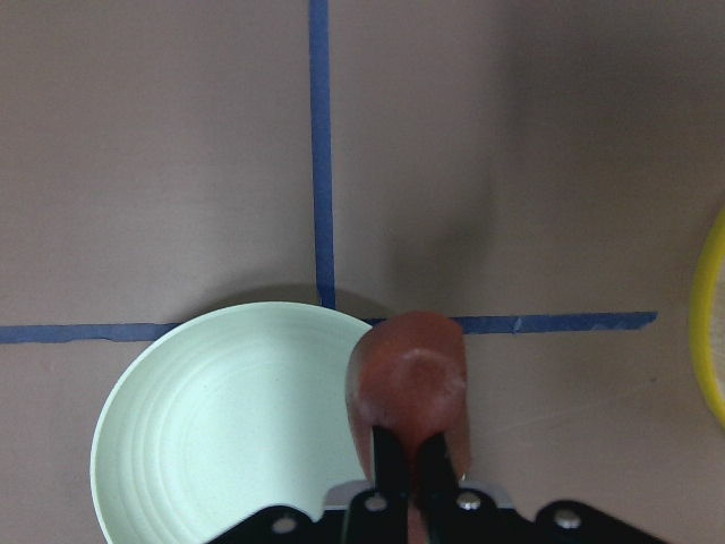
What is the depth value of the spot at 628,153, in meters? Just the number.
Answer:
0.283
What is the depth value of the spot at 564,262, in meters? Just the number.
Answer:
0.292
What is the depth value of the spot at 708,325, in meters? Just the number.
Answer:
0.285
